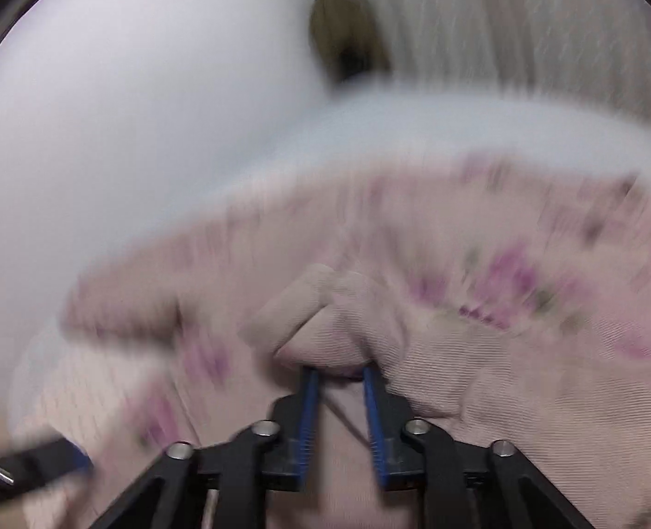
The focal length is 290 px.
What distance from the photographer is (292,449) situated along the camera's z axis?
0.069 m

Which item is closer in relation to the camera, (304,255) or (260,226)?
(304,255)

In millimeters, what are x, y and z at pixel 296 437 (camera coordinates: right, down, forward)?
(-9, 51, 74)

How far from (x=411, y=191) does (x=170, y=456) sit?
0.240 metres

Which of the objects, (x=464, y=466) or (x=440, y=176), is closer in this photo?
(x=464, y=466)

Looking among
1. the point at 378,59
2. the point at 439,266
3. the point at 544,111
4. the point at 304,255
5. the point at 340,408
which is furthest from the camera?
the point at 378,59

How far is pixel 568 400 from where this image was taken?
7.5 centimetres

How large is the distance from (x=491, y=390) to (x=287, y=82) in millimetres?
1675

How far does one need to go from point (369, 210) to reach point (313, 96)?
1.629 meters

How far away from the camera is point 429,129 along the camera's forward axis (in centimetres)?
45.1

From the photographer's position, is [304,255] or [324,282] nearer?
[324,282]

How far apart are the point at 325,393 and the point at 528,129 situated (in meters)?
0.555

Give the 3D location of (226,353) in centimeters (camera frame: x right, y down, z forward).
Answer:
(-5.9, 5.1, 15.5)

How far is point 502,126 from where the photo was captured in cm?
41.3

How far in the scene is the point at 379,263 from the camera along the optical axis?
17.7cm

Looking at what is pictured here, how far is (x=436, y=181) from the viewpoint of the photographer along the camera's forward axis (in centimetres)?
23.8

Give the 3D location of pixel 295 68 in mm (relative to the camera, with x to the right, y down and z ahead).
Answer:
(-187, -1145, 1376)

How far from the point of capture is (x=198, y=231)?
0.295 metres

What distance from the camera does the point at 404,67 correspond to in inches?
63.40

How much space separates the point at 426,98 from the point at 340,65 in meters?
1.396

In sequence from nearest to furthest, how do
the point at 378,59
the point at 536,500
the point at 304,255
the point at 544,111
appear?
the point at 536,500 → the point at 304,255 → the point at 544,111 → the point at 378,59

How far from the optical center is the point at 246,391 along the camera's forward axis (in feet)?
0.437

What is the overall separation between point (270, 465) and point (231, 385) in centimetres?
8.4
